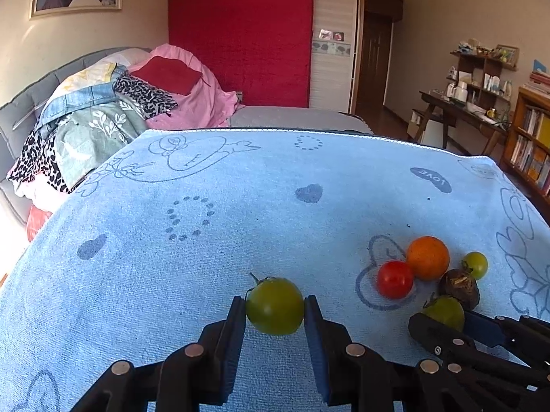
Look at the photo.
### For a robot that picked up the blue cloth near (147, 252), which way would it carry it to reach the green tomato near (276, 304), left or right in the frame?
right

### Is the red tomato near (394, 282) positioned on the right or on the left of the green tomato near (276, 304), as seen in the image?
right

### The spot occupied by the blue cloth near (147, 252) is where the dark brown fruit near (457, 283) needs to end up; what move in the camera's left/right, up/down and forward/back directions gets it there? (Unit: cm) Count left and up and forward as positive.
25, 2, 4

